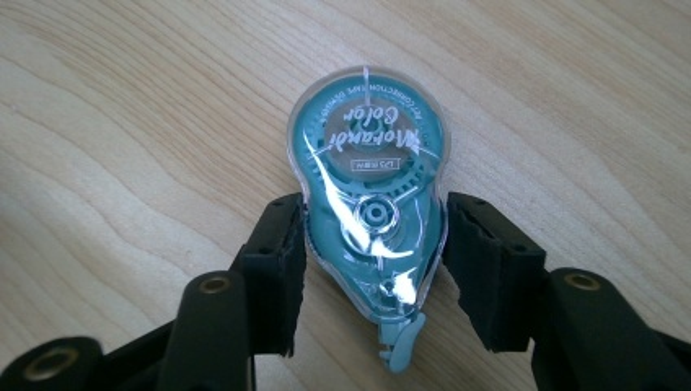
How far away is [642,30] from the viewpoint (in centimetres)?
13.0

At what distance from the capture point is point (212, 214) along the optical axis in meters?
0.12

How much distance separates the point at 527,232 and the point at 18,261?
0.18 m

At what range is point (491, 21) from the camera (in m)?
0.13

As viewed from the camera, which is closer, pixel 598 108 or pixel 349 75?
pixel 349 75

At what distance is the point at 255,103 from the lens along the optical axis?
0.435ft

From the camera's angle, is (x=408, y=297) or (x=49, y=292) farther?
(x=49, y=292)

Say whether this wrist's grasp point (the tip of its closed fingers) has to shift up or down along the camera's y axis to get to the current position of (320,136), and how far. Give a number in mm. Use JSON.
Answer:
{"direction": "up", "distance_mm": 22}

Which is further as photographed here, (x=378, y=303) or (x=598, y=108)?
(x=598, y=108)

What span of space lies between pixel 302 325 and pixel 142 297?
0.06 m

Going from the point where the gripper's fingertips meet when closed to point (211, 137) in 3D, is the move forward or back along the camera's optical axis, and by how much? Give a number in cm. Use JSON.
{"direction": "forward", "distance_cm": 1.8}

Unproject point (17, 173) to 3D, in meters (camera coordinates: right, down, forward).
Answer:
(-0.123, -0.008, 0.132)

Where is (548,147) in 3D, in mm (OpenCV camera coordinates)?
(72, -17, 125)

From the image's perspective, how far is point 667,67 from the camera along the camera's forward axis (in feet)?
0.42

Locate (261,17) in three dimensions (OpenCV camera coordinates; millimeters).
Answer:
(-33, -70, 139)

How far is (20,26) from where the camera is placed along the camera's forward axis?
144 mm

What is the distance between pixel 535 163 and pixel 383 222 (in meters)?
0.07

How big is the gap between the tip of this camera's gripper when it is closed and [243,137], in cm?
5.7

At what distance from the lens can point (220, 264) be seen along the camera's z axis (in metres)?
0.12

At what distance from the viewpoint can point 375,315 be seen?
3.16 inches

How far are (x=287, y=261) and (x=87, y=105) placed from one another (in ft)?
0.39

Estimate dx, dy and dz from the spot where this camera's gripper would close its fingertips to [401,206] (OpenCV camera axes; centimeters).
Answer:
(0.5, -0.4, -2.8)

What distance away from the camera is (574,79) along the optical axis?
0.422ft

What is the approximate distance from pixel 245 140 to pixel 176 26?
0.06 meters

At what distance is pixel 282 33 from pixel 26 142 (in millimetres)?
106
